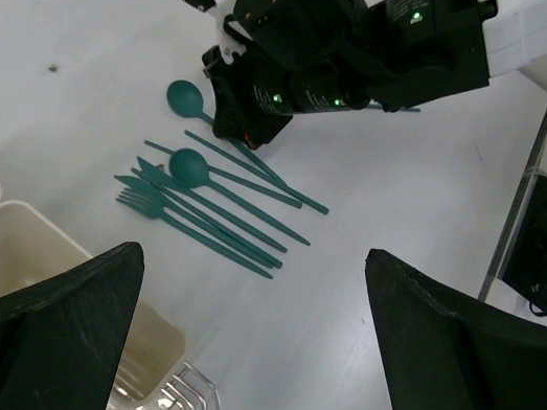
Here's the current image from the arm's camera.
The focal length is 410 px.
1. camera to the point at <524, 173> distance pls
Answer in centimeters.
60
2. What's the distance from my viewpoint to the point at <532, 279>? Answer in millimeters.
505
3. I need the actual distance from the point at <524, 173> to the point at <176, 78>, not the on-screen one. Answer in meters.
0.50
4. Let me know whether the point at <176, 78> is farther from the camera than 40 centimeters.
yes
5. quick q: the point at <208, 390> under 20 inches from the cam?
yes
